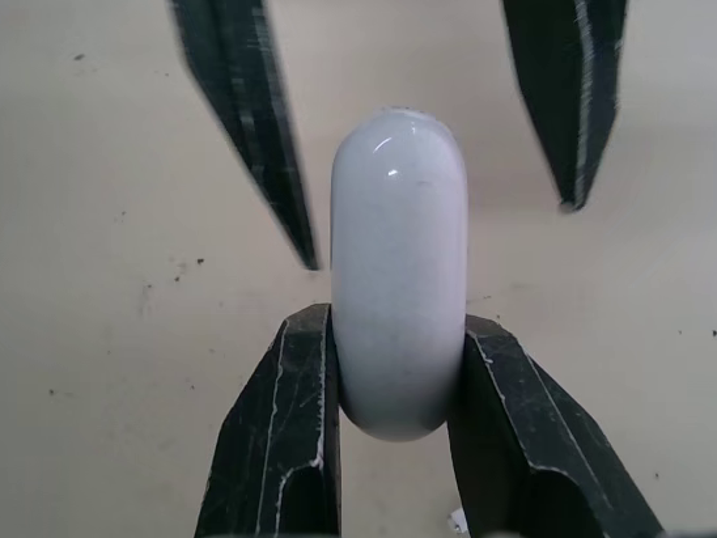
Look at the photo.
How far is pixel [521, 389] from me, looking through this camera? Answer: 6.8 cm
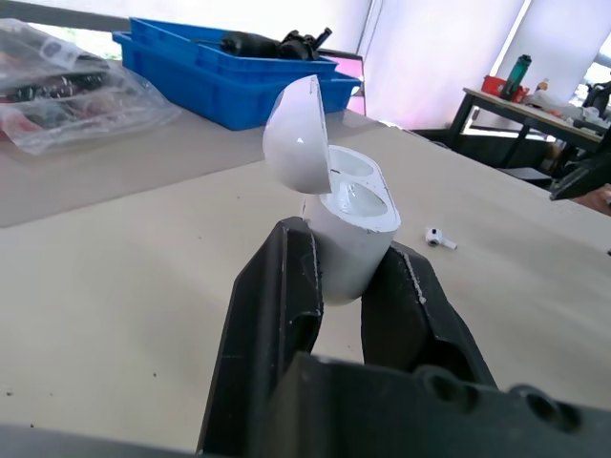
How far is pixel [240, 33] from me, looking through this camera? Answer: 51.2 cm
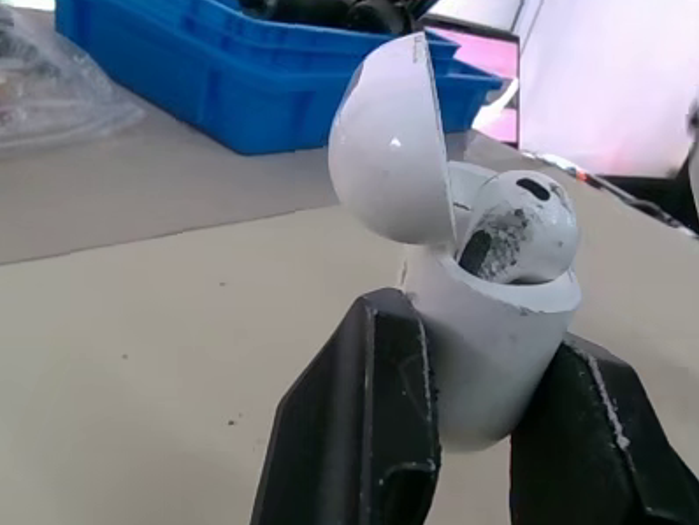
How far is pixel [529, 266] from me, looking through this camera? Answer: 7.8 cm
